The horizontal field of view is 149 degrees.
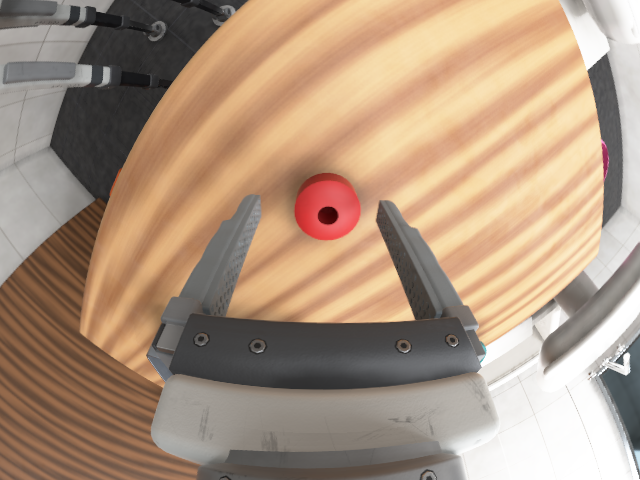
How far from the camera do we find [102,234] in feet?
0.71

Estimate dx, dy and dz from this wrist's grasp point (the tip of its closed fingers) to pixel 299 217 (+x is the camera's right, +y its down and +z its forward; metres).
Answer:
(-0.016, 0.005, 0.022)

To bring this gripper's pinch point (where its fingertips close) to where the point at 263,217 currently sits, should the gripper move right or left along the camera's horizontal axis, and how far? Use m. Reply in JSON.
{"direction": "left", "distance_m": 0.050}

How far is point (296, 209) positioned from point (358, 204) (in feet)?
0.16

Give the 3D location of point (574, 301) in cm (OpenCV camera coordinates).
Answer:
(98.0, 23.7, 55.9)

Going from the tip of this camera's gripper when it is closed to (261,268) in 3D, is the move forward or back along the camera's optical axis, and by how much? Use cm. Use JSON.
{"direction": "forward", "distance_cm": 7.7}

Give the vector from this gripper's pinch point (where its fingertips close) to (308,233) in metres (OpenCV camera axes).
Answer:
(-0.009, 0.017, 0.031)

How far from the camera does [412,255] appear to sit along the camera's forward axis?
110 millimetres

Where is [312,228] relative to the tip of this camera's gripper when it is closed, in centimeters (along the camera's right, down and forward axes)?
(-0.6, 1.3, 2.4)

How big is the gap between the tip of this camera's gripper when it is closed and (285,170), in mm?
49

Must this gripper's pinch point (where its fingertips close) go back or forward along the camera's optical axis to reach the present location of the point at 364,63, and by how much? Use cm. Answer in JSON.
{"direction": "back", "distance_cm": 2.2}

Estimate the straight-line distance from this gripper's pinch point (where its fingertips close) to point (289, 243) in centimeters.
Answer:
7.2

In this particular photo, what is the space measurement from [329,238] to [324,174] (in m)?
0.05

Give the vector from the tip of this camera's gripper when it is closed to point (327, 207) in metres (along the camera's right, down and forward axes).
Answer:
(0.006, -0.005, 0.036)

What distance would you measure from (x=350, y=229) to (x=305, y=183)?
51mm

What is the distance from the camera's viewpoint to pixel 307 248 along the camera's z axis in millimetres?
232

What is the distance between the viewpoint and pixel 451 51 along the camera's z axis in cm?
13.4

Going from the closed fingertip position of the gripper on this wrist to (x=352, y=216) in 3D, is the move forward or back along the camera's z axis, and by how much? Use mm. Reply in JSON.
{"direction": "forward", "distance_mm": 19}

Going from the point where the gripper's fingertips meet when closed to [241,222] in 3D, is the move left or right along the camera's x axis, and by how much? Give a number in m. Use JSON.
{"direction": "left", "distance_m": 0.042}

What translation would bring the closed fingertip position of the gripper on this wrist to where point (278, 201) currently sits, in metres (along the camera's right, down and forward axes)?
(-0.035, -0.011, 0.038)
